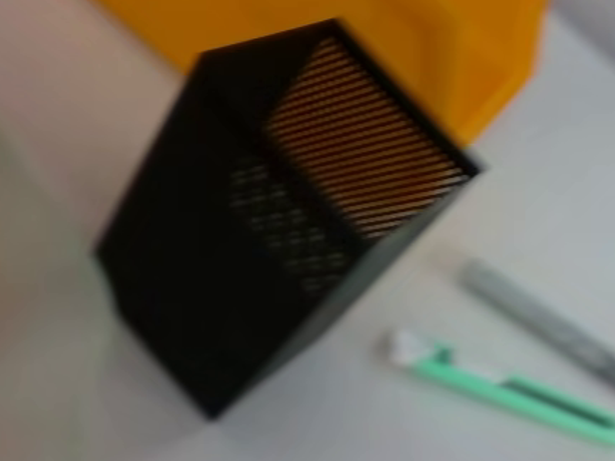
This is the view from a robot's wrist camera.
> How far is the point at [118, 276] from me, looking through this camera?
Roughly 29.5 centimetres.
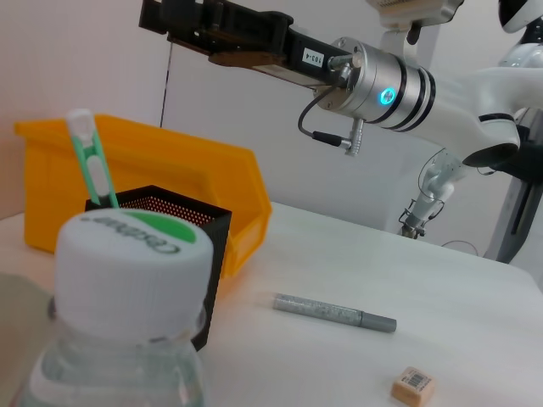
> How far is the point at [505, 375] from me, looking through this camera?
Roughly 44.2 centimetres.
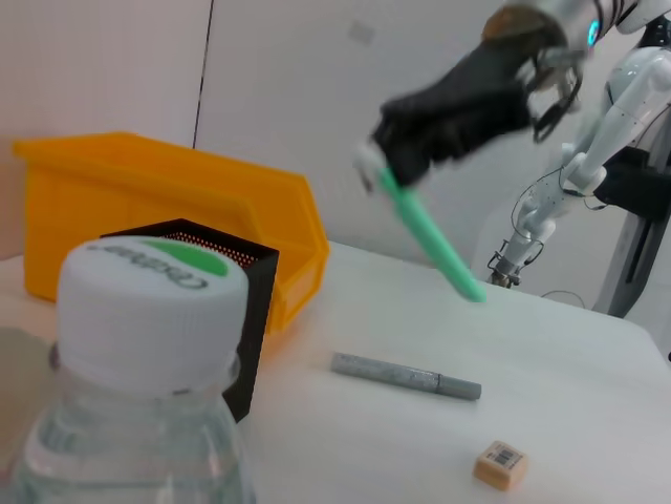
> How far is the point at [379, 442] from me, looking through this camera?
Roughly 39.9 centimetres.
